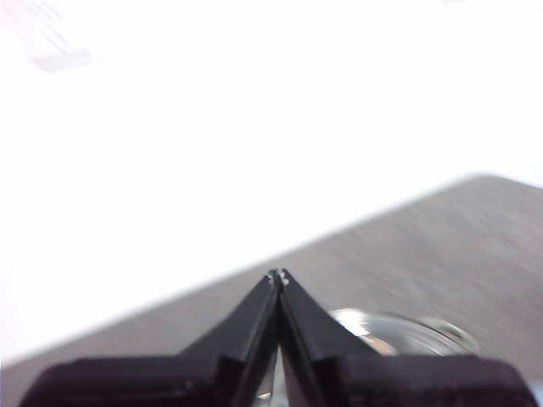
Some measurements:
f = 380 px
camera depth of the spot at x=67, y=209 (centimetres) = 71.8
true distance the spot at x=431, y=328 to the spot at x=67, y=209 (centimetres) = 64.3
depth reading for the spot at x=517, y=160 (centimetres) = 125.8
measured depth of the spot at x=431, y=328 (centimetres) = 46.0
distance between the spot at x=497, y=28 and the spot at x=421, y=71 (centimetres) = 27.7
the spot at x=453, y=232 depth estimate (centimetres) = 87.4
